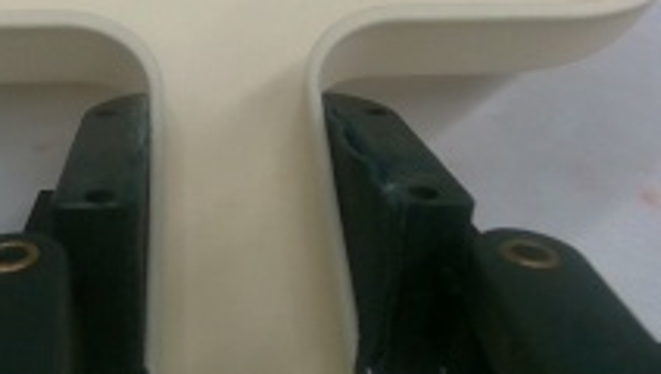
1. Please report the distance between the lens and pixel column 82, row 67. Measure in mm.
105 millimeters.
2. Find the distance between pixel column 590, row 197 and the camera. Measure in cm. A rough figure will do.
16 centimeters.
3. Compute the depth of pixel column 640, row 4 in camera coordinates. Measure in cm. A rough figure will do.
11 centimeters.
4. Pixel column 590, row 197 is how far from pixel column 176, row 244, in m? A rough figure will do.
0.10 meters.
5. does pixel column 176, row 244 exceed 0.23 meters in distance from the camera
No.
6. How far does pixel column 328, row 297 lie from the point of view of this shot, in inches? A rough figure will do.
4 inches.
